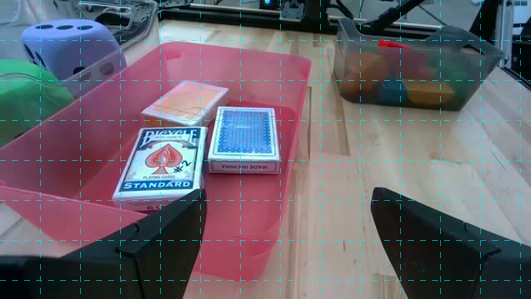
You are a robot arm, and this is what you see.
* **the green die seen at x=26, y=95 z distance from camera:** 0.20 m
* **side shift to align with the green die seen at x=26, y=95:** 0.19 m to the left
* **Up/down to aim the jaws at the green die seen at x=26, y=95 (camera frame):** Up
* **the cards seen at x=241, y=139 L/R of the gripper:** Left
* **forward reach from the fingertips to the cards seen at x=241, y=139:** 0.16 m
